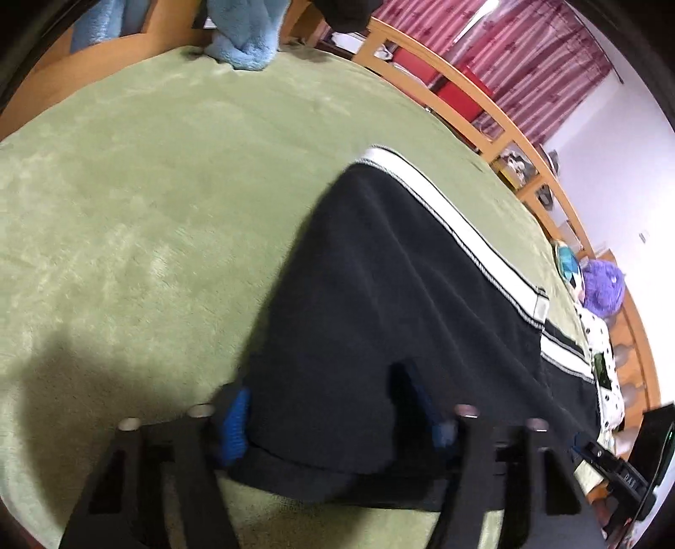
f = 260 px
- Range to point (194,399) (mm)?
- That's 87 mm.
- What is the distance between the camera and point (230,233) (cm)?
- It's 13.5 cm away.
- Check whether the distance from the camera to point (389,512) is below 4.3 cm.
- no
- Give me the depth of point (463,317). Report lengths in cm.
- Maybe 17.1 cm.
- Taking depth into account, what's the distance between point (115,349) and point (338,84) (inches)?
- ~25.8 in
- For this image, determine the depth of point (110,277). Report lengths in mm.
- About 87 mm from the camera.
